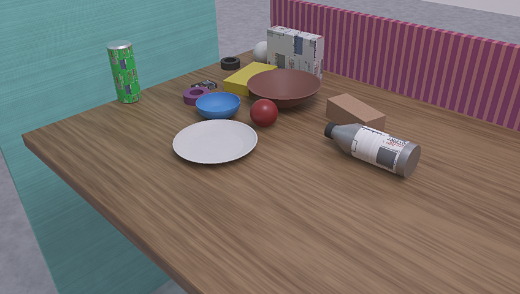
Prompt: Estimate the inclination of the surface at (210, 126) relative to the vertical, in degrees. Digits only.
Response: 64

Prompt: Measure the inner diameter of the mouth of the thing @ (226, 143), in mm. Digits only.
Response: 153

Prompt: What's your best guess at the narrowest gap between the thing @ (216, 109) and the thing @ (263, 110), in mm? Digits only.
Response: 35

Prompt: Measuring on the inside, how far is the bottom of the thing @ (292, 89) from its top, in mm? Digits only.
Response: 44

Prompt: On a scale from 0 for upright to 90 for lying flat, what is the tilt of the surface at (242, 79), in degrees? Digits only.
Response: 90

